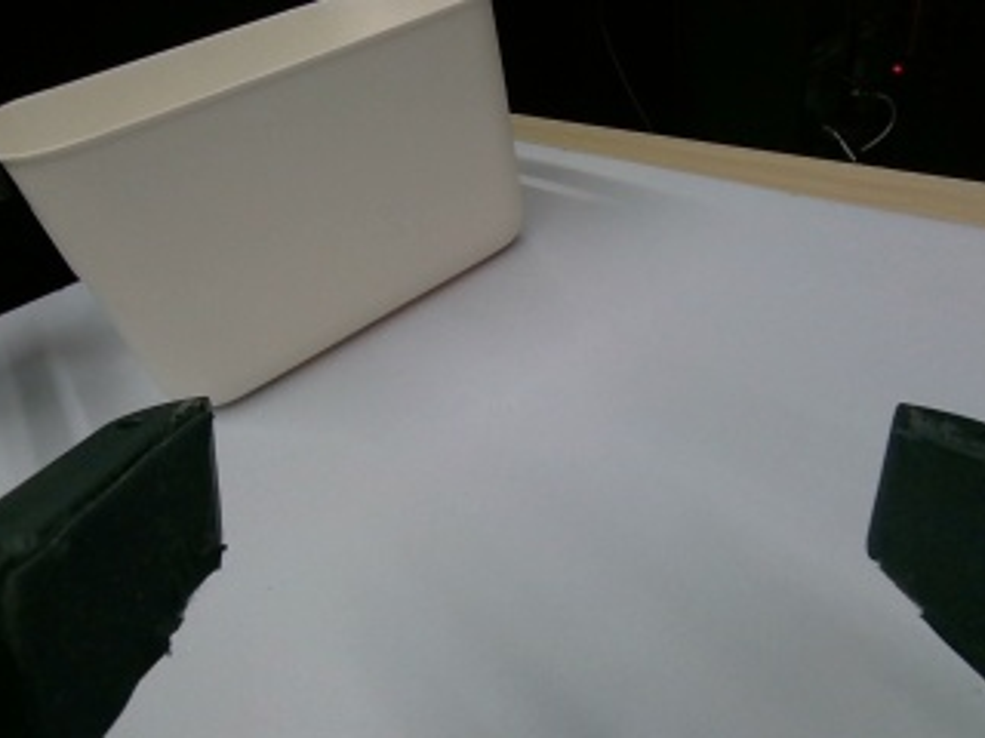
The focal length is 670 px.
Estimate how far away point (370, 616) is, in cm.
23.5
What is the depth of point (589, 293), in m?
0.365
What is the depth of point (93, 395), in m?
0.395
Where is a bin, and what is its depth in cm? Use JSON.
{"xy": [272, 186], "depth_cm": 30.8}
